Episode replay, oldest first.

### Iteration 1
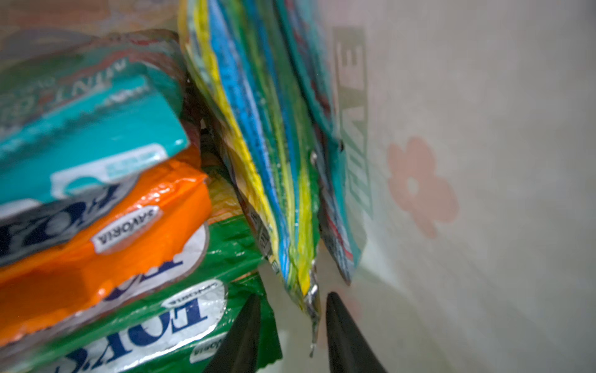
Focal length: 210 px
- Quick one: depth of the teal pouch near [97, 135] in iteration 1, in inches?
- 2.3 inches
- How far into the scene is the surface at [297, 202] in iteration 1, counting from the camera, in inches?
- 3.1 inches

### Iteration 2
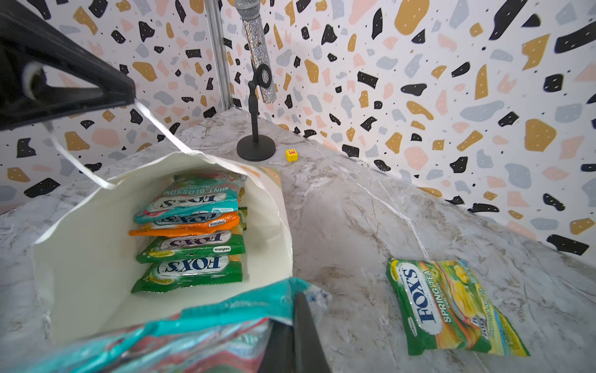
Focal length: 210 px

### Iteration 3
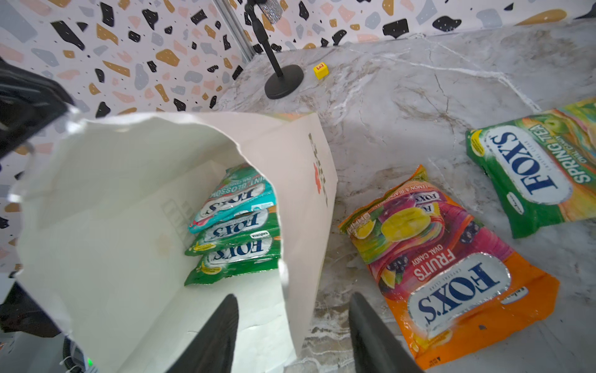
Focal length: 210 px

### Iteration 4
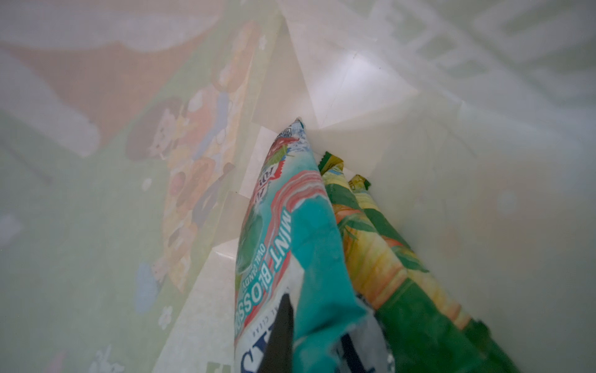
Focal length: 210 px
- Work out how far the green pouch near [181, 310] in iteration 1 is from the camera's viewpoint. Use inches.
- 4.4 inches
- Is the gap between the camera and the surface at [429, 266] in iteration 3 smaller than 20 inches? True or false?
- True

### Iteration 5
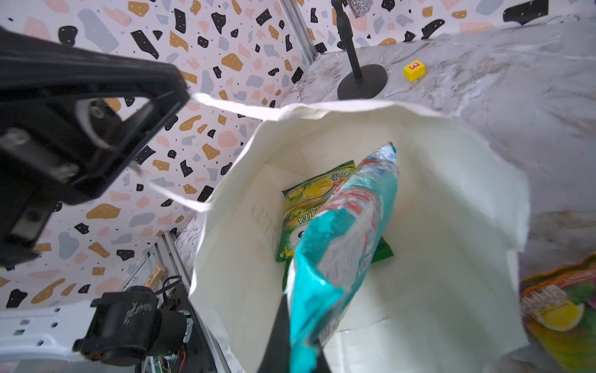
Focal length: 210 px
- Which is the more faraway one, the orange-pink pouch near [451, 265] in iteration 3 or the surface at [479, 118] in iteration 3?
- The surface at [479, 118] in iteration 3
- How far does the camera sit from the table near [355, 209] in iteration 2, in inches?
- 18.8 inches
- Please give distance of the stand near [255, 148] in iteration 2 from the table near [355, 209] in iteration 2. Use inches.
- 12.5 inches
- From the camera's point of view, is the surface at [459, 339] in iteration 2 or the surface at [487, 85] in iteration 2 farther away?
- The surface at [487, 85] in iteration 2
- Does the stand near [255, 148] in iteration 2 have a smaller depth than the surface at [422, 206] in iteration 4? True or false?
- False
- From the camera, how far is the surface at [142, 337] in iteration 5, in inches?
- 11.5 inches
